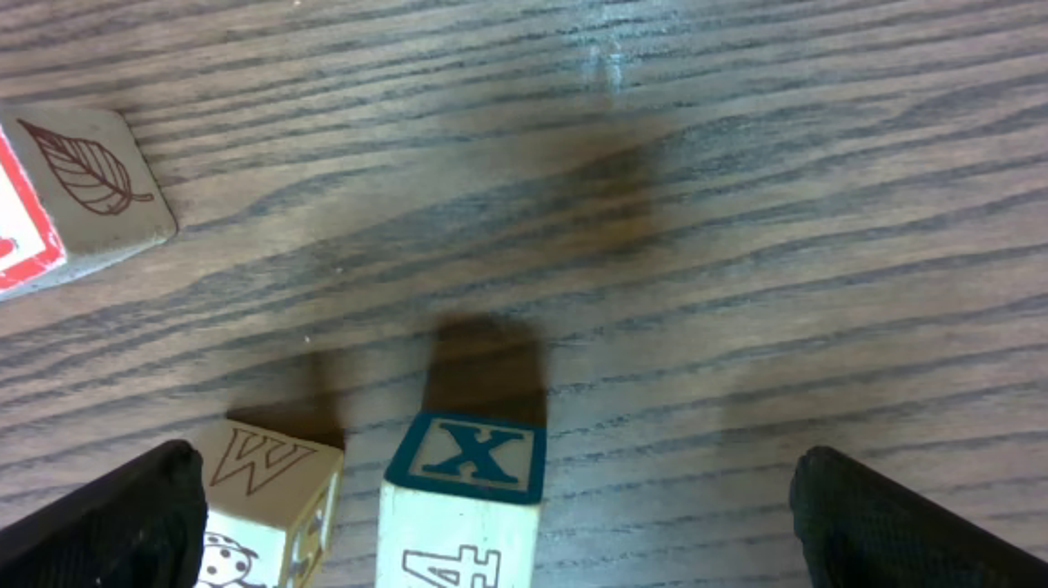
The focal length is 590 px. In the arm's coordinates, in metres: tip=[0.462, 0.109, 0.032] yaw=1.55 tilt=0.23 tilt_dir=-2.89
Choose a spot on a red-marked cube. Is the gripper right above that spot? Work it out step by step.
Red-marked cube: at (51, 205)
Where the gripper would land: (523, 382)
Error right in the image ~ -0.082 m
Error up in the image ~ 0.041 m
Image right, in the arm's axes = (cos(yaw), sin(yaw)) = (cos(1.55), sin(1.55)) = (0.021, 1.000)
Image up, in the arm's axes = (-sin(yaw), cos(yaw)) = (-1.000, 0.021)
Move = error right * image right + error up * image up = -0.082 * (0.021, 1.000) + 0.041 * (-1.000, 0.021) = (-0.043, -0.081) m
New position = tip + move = (0.462, 0.109) + (-0.043, -0.081) = (0.419, 0.028) m
Distance to move = sqrt((-0.043)**2 + (-0.081)**2) = 0.092 m
Lined up (within 0.02 m)? 0.092 >= 0.02, so no
